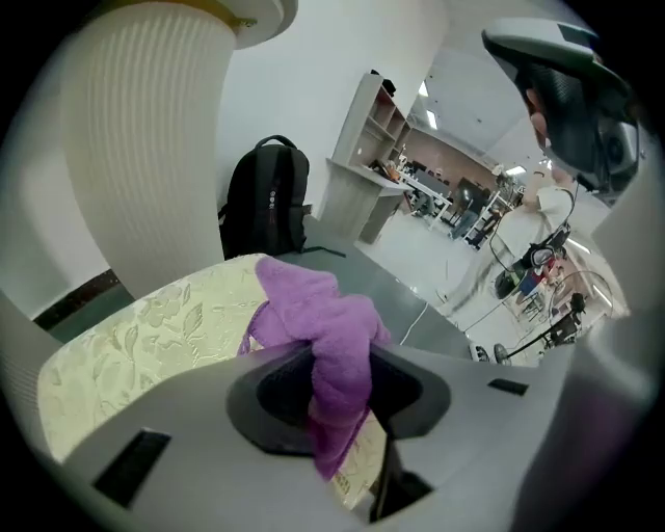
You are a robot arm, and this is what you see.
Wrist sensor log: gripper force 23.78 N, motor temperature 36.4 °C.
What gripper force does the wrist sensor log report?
23.78 N
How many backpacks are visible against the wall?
There is one backpack against the wall.
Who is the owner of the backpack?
The photo does not show who owns the backpack.
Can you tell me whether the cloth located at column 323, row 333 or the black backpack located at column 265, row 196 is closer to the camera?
cloth
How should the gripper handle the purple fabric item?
Grip it firmly and lift slowly.
